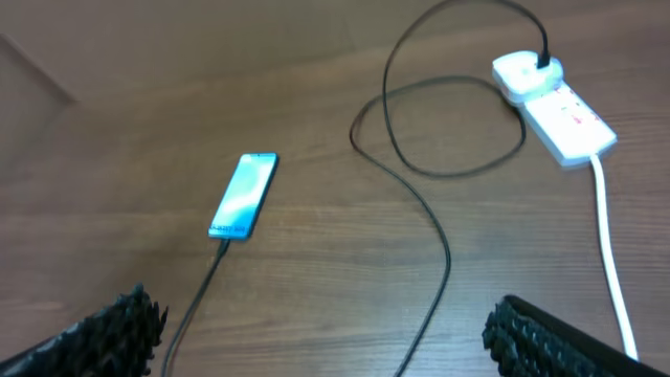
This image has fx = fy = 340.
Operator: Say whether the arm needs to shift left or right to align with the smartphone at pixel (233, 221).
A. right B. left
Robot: B. left
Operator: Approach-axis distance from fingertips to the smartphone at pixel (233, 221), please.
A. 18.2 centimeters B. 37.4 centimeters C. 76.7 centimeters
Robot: B. 37.4 centimeters
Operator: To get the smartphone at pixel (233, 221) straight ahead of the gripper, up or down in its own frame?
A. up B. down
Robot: B. down
